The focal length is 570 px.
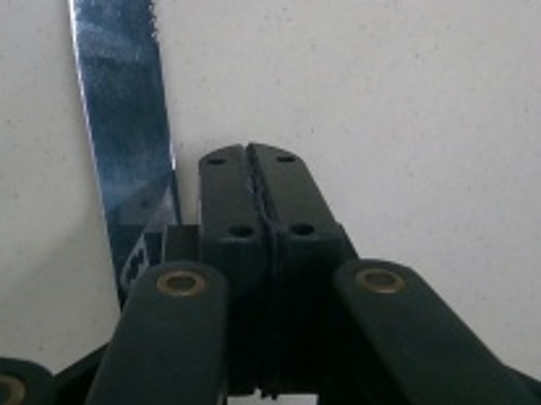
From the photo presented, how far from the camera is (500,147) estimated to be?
133mm

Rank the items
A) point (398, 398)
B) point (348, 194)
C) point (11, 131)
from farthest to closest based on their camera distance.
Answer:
point (348, 194) → point (11, 131) → point (398, 398)

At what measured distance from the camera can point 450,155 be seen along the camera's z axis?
12.9cm

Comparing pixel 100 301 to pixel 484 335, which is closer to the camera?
pixel 100 301

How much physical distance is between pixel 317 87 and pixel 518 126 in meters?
0.049

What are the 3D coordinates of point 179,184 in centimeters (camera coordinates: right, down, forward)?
(-1.7, -0.3, 10.1)

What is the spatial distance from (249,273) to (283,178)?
2.1 cm

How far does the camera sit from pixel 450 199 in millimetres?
128

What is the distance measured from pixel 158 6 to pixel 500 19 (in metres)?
0.078

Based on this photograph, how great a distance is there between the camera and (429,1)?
0.130 m

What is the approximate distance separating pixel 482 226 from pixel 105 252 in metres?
0.081

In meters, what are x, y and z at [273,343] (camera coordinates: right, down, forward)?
(0.000, 0.021, 0.083)

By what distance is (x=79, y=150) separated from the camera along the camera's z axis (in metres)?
0.103

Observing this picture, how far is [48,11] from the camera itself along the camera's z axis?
103 mm

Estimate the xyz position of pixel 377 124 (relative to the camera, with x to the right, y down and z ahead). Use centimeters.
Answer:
(2.2, -1.6, 12.3)

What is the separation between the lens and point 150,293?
6.8 centimetres

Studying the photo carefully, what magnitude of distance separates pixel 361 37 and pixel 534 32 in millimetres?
44

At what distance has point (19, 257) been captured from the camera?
0.321ft

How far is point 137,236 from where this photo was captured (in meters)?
0.099

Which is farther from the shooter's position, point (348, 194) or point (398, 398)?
point (348, 194)

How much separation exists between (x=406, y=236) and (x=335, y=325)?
2.07 inches

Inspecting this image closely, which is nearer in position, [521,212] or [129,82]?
[129,82]

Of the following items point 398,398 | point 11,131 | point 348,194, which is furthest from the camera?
point 348,194
